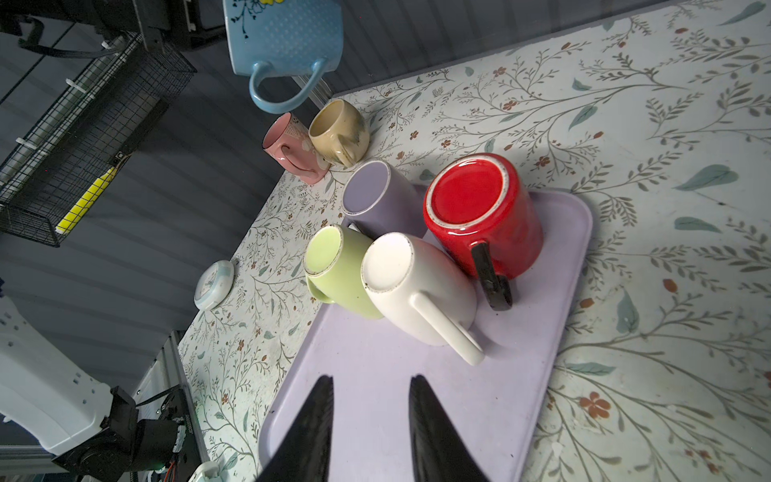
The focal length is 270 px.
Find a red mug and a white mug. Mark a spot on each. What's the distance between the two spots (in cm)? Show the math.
Red mug: at (480, 216), depth ~ 20.9 cm
White mug: at (421, 292), depth ~ 20.7 cm
Offset in the image plane ~ 7.1 cm
Depth offset = 20.9 - 20.7 = 0.2 cm
Distance = sqrt(offset in the image plane**2 + depth offset**2) = sqrt(7.1**2 + 0.2**2) = 7.1 cm
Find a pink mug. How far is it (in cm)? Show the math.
Position in the image: (287, 144)
Edges: (271, 126), (325, 173)
Apparent span = sqrt((325 - 271)**2 + (173 - 126)**2) = 72 px
Real span ~ 14.2 cm
Depth = focal length * real span / apparent span = 270 * 14.2 / 72 = 53.2 cm
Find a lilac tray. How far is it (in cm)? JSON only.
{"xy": [491, 395], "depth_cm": 22.3}
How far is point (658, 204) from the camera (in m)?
0.217
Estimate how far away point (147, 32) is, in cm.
22.9
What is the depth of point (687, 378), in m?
0.170
